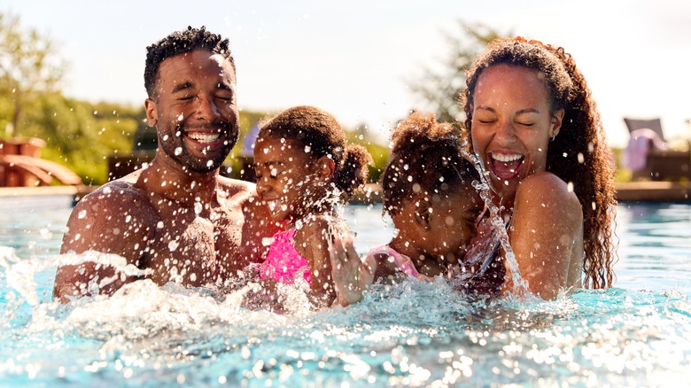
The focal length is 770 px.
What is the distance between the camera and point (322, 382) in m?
2.43

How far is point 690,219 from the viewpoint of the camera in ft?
37.2

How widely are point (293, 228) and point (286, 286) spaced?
36 centimetres

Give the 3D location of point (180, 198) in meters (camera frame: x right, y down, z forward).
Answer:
(-0.85, 0.02, 3.94)

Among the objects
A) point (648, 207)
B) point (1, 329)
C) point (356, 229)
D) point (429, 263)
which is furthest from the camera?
point (648, 207)

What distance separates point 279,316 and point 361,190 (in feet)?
4.56

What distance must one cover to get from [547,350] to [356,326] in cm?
74

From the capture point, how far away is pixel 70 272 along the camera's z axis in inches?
135

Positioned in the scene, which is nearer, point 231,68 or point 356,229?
point 231,68

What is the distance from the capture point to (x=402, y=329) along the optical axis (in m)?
2.99

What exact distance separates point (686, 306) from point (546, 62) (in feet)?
4.32

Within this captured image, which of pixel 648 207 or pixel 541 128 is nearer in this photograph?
pixel 541 128

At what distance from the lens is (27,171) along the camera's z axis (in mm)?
15461

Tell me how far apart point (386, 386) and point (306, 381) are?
26cm

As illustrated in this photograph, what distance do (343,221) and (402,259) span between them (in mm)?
347

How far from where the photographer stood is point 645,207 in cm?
1329

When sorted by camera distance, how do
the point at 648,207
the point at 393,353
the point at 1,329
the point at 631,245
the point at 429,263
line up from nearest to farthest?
the point at 393,353, the point at 1,329, the point at 429,263, the point at 631,245, the point at 648,207

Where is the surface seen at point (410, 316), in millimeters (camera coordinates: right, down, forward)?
(274, 516, 3229)

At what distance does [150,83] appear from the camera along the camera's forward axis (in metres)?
3.96

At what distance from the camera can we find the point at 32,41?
2377cm

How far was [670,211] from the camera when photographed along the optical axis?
12688mm

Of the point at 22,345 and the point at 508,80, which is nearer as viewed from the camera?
the point at 22,345

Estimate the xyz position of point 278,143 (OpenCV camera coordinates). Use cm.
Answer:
(-35, -26, 396)
